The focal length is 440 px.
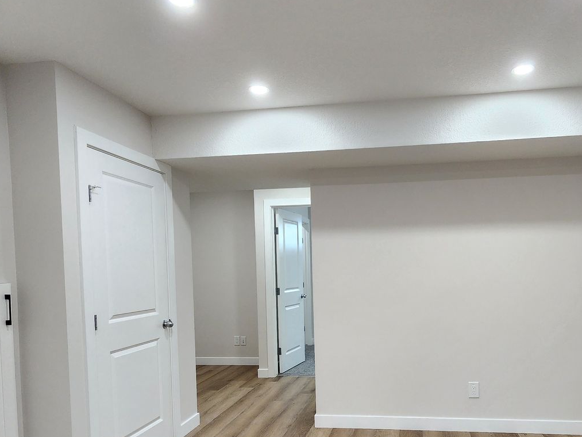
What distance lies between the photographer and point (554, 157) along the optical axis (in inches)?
121

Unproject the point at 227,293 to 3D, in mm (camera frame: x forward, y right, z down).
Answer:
(6295, -844, 1100)

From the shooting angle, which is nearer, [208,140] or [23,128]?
[23,128]

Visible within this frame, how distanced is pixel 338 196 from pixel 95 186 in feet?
5.47

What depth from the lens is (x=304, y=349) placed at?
20.7ft

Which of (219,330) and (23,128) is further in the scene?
(219,330)

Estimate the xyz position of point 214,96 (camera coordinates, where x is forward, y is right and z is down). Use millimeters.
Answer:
(2958, -431, -715)

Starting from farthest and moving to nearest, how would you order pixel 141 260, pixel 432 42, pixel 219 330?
1. pixel 219 330
2. pixel 141 260
3. pixel 432 42

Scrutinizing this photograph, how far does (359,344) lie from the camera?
3.35m

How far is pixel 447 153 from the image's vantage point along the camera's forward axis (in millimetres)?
3010

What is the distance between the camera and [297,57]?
7.87 ft

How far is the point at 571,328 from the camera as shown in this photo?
9.55 feet

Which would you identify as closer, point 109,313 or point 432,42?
point 432,42

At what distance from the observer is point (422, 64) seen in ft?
7.91

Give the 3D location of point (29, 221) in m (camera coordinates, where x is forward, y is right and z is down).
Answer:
(2.54, -1.33, 0.05)

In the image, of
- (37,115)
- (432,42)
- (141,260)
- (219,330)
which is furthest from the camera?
(219,330)

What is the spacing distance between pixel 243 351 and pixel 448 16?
513cm

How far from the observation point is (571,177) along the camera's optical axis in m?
3.03

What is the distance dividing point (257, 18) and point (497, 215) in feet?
7.07

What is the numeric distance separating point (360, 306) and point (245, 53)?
6.39ft

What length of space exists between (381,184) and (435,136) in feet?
2.28

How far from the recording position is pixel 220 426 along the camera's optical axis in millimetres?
3517

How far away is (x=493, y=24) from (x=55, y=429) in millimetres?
2931
